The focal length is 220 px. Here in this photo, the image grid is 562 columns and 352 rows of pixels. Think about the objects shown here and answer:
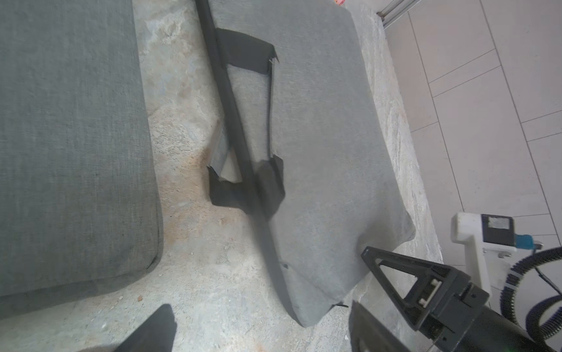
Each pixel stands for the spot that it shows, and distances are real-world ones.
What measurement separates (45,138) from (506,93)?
733 mm

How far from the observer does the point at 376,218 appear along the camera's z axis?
0.999 ft

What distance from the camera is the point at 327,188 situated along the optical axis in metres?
0.247

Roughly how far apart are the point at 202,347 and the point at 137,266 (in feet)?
0.292

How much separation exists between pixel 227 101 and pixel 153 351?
0.185 m

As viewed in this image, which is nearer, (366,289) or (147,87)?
(147,87)

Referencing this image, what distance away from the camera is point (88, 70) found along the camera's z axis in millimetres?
130

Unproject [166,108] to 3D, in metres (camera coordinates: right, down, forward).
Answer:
(-0.104, -0.057, 0.190)

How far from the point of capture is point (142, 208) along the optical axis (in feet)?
0.437

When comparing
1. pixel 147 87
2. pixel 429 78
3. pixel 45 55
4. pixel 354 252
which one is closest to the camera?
pixel 45 55

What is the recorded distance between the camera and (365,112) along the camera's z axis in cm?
35.3

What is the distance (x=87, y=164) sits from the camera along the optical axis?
0.120 meters

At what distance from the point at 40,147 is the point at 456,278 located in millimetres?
334

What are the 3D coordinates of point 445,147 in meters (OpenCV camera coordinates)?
(0.408, -0.065, 0.579)

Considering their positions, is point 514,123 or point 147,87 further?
point 514,123

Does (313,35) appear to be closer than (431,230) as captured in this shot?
Yes

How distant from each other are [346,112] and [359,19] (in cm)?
35.5

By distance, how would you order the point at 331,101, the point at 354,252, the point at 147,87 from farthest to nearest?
1. the point at 331,101
2. the point at 354,252
3. the point at 147,87

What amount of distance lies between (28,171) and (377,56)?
0.636 m

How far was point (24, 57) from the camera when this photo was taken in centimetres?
11.1

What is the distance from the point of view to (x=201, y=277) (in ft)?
0.578

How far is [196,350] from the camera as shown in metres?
0.161

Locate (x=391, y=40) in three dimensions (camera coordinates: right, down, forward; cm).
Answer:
(31.3, -36.2, 66.0)
